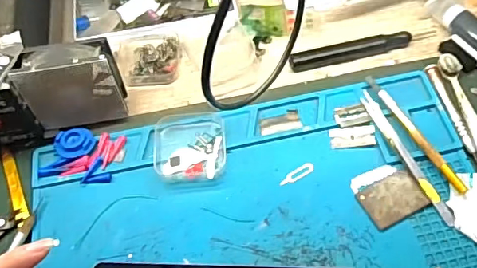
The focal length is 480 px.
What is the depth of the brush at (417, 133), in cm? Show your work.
Edge pixels: (367, 77), (465, 193)
Real size parallel to the image plane ≈ 13.5 cm
Size in pixels = √((465 - 367)² + (193 - 77)²) = 152 px
Depth = focal length · real size / size in pixels = 480 · 13.5 / 152 = 42.6 cm
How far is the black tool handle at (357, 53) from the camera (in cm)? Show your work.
Edge pixels: (289, 64), (412, 37)
Real size parallel to the image plane ≈ 12.6 cm
Size in pixels = √((412 - 289)² + (64 - 37)²) = 126 px
Depth = focal length · real size / size in pixels = 480 · 12.6 / 126 = 48.0 cm
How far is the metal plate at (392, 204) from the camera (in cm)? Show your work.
Edge pixels: (365, 213), (417, 183)
Real size parallel to the image plane ≈ 5.0 cm
Size in pixels = √((417 - 365)² + (213 - 183)²) = 60 px
Depth = focal length · real size / size in pixels = 480 · 5.0 / 60 = 40.0 cm
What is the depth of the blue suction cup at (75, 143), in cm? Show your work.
Edge pixels: (53, 143), (96, 143)
Real size parallel to the image plane ≈ 3.9 cm
Size in pixels = 96 - 53 = 43 px
Depth = focal length · real size / size in pixels = 480 · 3.9 / 43 = 43.5 cm
